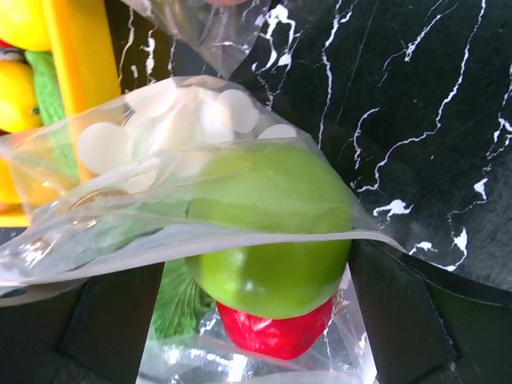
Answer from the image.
which way must the lemon at (24, 30) travel sideways to end up centred in the photo? Answer: Right.
When the yellow tray at (77, 23) is moved to the red fruit at (278, 338), does it go right or left in the photo? Answer: Right.
Depth check: is the red fruit at (278, 338) closer to or farther from the camera than the yellow tray at (77, 23) is? Answer closer or farther. Answer: Closer.
Direction in the image for moving the yellow tray at (77, 23) to the red fruit at (278, 338)? Answer up or down. Answer: Down.
To reach the yellow tray at (77, 23), which vertical direction in the picture must the green apple at (286, 191) travel? Answer: Up.
Which horizontal direction in the frame leads the lemon at (24, 30) to the green apple at (286, 191)? Answer: Right.
With the green apple at (286, 191) as the destination, does the yellow tray at (77, 23) travel closer to the camera or farther from the camera? Answer: Closer.
does moving the lemon at (24, 30) to the red fruit at (278, 338) mean bringing it closer to the camera or farther from the camera? Answer: Closer.
